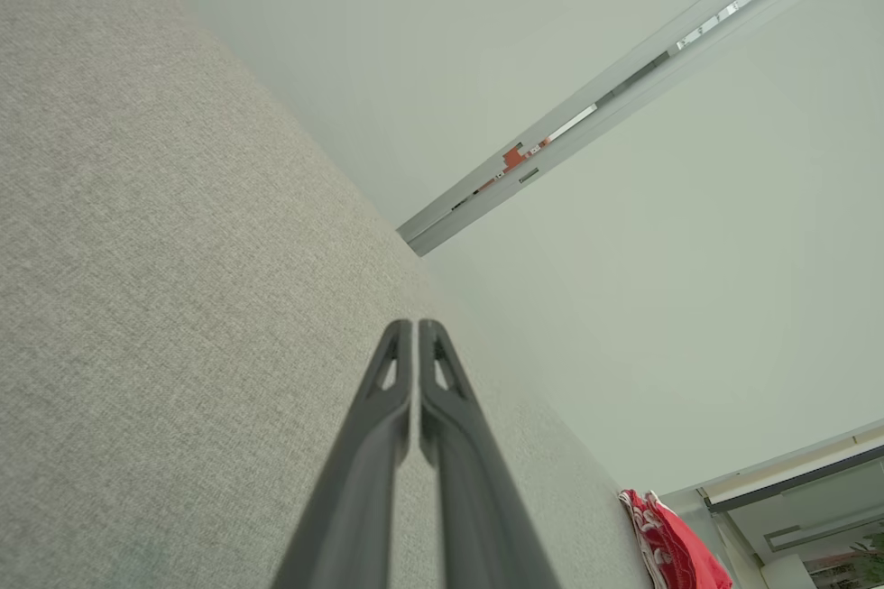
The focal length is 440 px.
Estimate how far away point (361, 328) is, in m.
0.307
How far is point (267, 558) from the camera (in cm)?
18.3
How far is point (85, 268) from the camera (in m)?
0.182
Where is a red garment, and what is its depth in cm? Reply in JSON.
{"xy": [691, 578], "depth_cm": 48.8}
